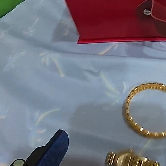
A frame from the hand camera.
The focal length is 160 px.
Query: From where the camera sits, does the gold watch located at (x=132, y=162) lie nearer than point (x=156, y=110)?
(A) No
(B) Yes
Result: B
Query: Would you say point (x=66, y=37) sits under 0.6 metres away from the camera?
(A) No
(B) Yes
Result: B
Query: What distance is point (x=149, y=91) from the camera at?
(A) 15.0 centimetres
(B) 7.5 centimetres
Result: A
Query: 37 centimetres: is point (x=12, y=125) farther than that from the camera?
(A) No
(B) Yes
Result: A
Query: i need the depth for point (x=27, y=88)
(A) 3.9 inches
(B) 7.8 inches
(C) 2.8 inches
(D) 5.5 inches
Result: B
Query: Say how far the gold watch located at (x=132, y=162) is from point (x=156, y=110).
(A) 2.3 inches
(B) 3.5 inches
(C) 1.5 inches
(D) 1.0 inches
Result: A
